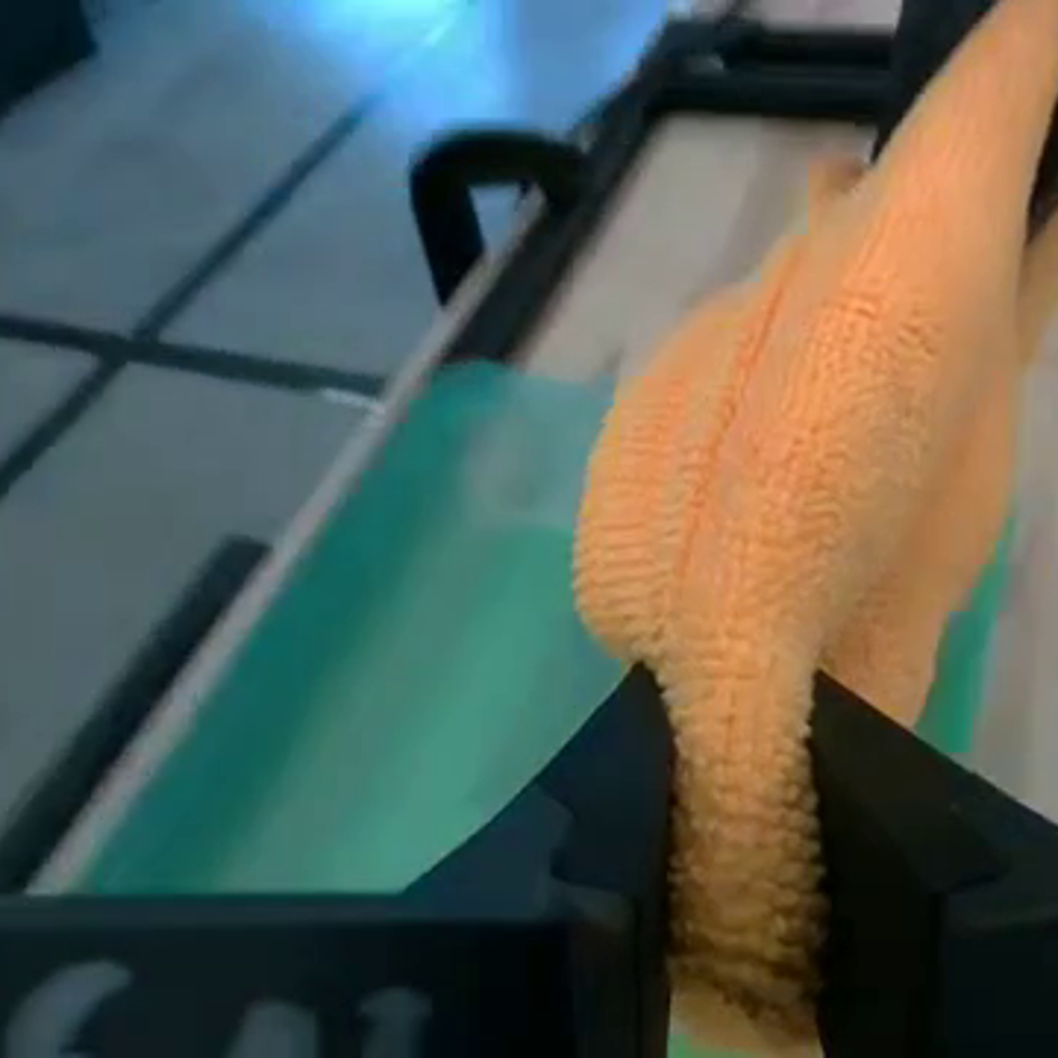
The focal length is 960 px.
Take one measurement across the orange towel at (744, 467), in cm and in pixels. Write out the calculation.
Real size: about 5.1 cm
Endpoints: (610, 418), (985, 555)
Size in pixels = sqrt((985 - 610)^2 + (555 - 418)^2) = 399 px
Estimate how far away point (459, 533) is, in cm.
33.2
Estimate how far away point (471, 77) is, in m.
2.25
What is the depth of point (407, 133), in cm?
212.6
